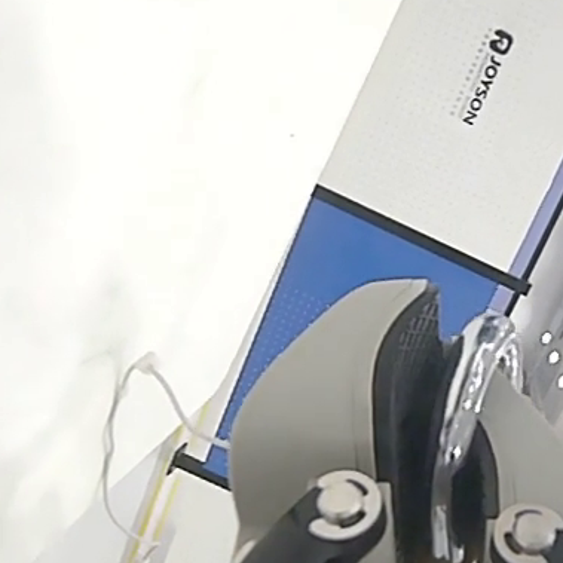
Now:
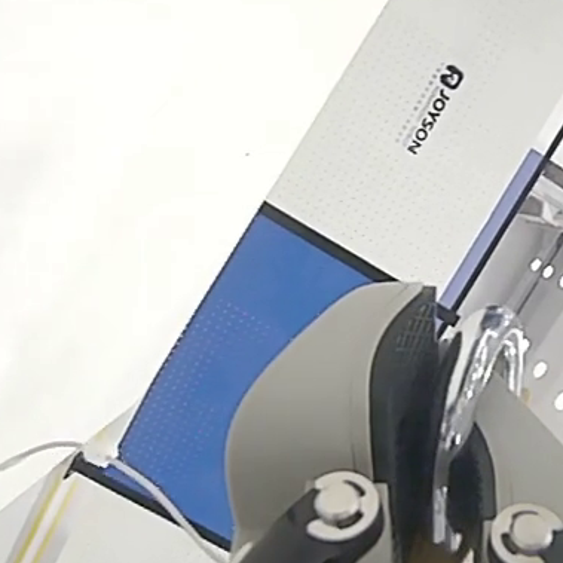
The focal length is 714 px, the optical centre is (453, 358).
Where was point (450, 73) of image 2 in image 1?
[499, 38]
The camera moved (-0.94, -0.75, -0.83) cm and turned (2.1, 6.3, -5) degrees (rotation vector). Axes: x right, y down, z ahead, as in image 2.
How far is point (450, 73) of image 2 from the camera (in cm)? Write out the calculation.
Match in image 1: (499, 38)
Lens distortion: small
Corrected for the turn = (499, 38) rotated by (-2.1, -6.3, 5) degrees = (446, 72)
Disparity in x = 446 - 450 = -4 px, too small to triangulate
Depth ≈ 259.1 cm
